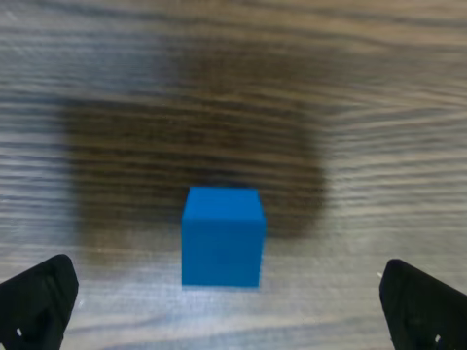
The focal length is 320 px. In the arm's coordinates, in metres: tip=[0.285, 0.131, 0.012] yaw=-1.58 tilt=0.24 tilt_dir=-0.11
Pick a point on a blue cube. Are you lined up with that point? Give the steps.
Blue cube: pixel (223, 236)
Where the gripper would land: (228, 271)
Gap right in the picture ≈ -0.002 m
Gap up in the picture ≈ 0.013 m
Picture right, in the arm's axes = (cos(yaw), sin(yaw)) = (cos(-1.58), sin(-1.58)) = (-0.009, -1.000)
Picture up, in the arm's axes = (-sin(yaw), cos(yaw)) = (1.000, -0.009)
Move = gap right × picture right + gap up × picture up = -0.002 × (-0.009, -1.000) + 0.013 × (1.000, -0.009) = (0.013, 0.002) m
Goal = tip + move = (0.285, 0.131) + (0.013, 0.002) = (0.298, 0.133) m
Distance to move = √(0.013² + 0.002²) = 0.013 m
Lined up (within 0.02 m)? 0.013 < 0.02, so yes
